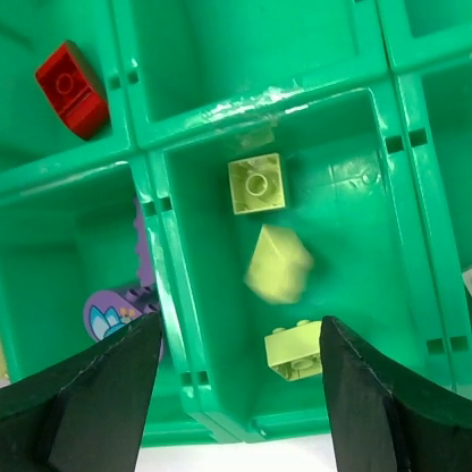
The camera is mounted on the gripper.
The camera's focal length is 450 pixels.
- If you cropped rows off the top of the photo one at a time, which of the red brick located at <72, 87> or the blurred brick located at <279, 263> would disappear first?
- the red brick
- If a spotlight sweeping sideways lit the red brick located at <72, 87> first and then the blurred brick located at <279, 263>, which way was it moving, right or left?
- right
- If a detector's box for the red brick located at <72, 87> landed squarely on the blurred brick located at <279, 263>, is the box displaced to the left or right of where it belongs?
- right
